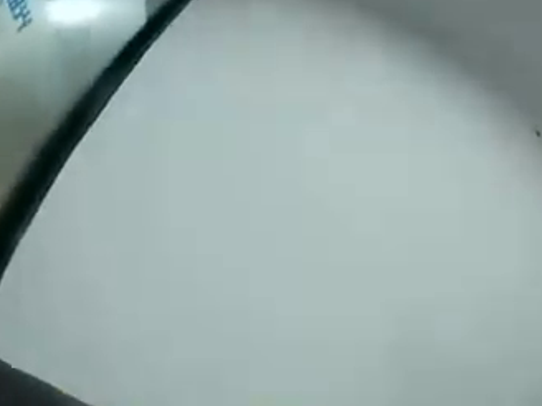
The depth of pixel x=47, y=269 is 0.58 metres.
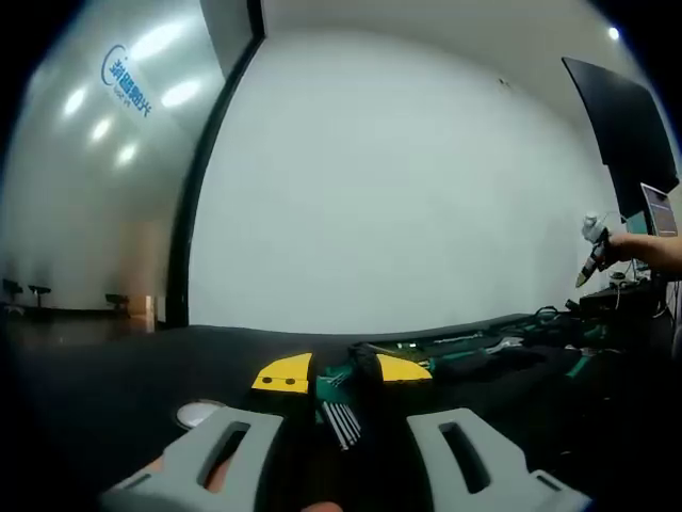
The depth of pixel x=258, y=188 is 0.66 metres.
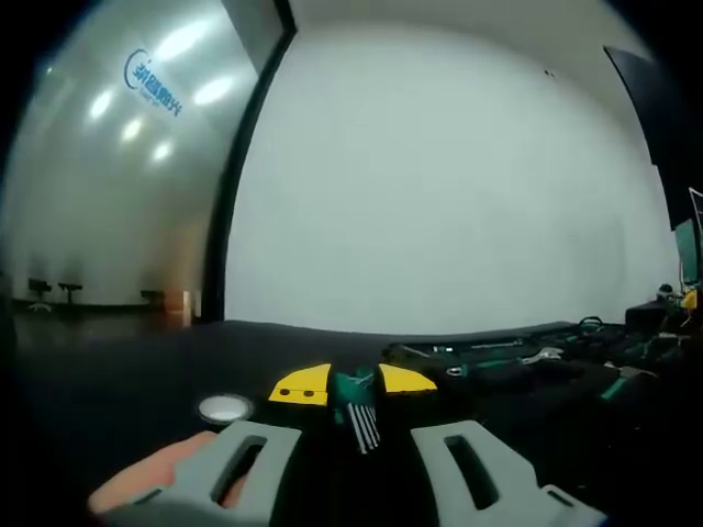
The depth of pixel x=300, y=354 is 0.34 metres.
